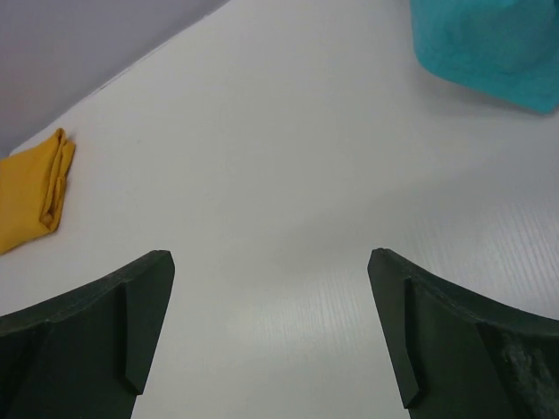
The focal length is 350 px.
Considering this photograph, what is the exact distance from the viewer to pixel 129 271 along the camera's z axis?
0.115 m

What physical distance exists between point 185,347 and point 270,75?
0.357m

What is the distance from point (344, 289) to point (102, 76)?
2.124ft

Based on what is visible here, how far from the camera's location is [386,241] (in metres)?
0.324

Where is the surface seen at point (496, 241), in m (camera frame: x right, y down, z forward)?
(0.177, 0.026, 0.279)

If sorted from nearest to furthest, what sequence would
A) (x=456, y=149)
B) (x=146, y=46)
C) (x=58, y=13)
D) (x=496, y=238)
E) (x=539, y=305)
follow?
(x=539, y=305) → (x=496, y=238) → (x=456, y=149) → (x=58, y=13) → (x=146, y=46)

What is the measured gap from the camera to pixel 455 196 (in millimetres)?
305

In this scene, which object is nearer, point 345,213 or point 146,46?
point 345,213

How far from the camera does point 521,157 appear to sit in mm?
288

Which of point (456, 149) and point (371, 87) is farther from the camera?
point (371, 87)

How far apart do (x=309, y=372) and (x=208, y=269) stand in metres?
0.168

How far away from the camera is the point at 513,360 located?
0.186 feet

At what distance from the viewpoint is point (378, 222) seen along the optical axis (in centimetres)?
33.3

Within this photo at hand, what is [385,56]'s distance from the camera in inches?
15.16

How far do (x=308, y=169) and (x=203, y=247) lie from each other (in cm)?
16.2

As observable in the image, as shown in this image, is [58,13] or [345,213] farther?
[58,13]

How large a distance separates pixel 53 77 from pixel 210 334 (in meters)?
0.613

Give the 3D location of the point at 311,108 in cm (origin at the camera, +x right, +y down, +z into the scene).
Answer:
(3.8, -11.9, 41.5)

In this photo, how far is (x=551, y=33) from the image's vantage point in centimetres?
22.9

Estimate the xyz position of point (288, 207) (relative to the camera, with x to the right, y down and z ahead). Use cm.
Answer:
(1.0, -0.2, 38.8)

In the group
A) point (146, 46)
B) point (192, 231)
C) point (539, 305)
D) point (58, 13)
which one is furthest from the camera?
point (146, 46)

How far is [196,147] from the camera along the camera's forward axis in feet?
1.625

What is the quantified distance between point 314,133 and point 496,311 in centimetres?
34.1
